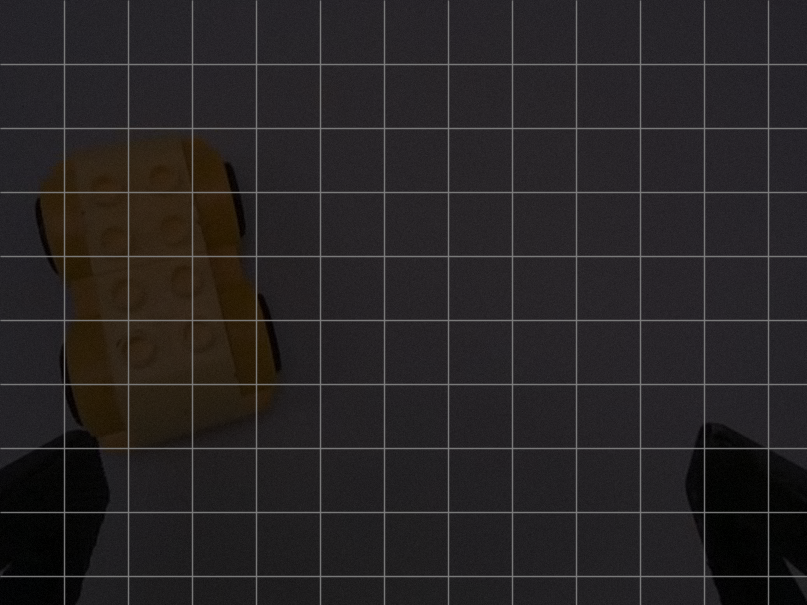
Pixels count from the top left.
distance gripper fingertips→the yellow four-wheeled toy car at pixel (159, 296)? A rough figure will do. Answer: 103 mm.
